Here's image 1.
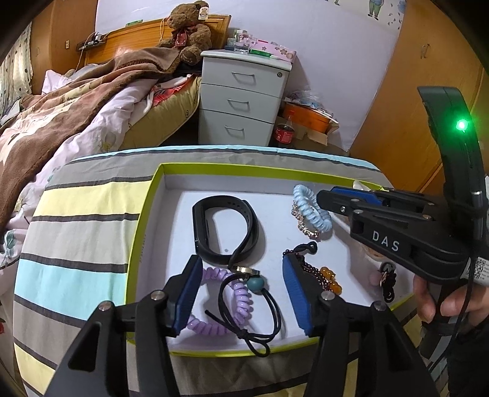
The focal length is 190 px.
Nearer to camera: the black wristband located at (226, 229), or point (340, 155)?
The black wristband located at (226, 229)
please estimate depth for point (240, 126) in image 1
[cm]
86.9 cm
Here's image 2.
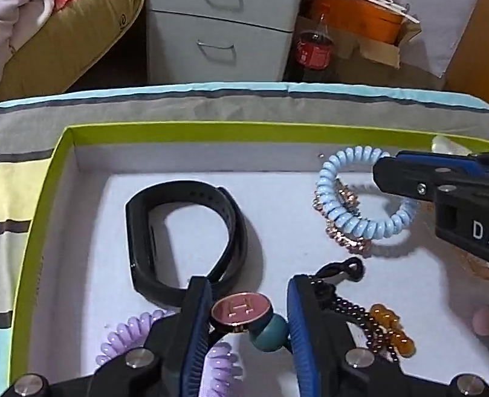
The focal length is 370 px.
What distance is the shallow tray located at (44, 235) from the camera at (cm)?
14.1 cm
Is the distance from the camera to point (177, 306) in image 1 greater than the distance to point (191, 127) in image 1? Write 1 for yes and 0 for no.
0
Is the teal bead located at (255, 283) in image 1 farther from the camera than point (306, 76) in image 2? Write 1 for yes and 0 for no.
0
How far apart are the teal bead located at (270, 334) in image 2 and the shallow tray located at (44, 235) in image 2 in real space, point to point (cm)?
10.1 cm
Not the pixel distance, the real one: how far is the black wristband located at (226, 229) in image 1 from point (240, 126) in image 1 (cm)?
83.0 cm
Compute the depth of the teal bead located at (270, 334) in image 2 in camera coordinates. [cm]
11.4 cm
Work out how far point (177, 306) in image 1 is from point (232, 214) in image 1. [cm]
11.1 cm
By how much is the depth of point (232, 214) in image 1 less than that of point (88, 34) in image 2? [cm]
50.0 cm
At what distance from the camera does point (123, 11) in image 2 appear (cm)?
76.0 cm
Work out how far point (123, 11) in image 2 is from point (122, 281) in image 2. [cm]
80.2 cm
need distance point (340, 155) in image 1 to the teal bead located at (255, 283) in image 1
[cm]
145.5 cm
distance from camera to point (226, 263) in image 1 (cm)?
13.2 cm
